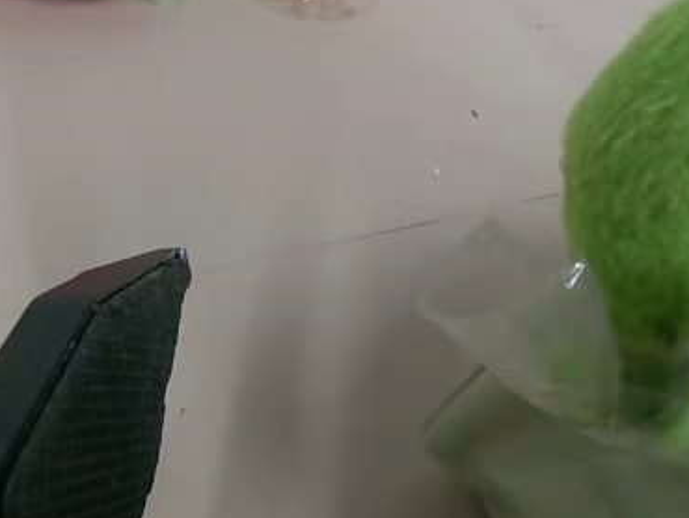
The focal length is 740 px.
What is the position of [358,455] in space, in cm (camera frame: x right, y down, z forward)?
(0.4, 5.1, 19.3)

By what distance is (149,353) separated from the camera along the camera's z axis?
0.089 metres

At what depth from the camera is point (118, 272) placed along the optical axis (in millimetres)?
90

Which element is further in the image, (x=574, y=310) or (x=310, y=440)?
(x=310, y=440)

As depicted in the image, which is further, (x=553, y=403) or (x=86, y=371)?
(x=553, y=403)

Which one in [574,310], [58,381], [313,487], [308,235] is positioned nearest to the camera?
[58,381]

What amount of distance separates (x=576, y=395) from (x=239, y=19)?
0.940 feet

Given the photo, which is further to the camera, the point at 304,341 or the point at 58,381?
the point at 304,341

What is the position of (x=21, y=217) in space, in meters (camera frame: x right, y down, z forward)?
(-0.093, -0.012, 0.217)

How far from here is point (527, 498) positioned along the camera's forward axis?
0.537 ft

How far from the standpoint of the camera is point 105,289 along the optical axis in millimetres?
82

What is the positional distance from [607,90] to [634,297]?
27 mm

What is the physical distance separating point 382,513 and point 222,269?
8.7 cm

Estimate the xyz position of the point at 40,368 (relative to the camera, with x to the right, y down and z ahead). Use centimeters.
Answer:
(-2.8, 1.0, 6.9)

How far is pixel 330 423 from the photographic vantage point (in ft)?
0.647

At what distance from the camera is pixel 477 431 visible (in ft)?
0.594

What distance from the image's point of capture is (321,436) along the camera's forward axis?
194mm

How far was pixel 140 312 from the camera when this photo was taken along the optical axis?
87 mm

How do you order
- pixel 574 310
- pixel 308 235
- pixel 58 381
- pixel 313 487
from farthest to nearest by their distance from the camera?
pixel 308 235, pixel 313 487, pixel 574 310, pixel 58 381

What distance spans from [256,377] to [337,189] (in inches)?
3.72

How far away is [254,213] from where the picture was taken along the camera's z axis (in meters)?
0.249

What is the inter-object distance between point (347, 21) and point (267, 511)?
0.276 metres

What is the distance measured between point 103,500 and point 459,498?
0.135 m
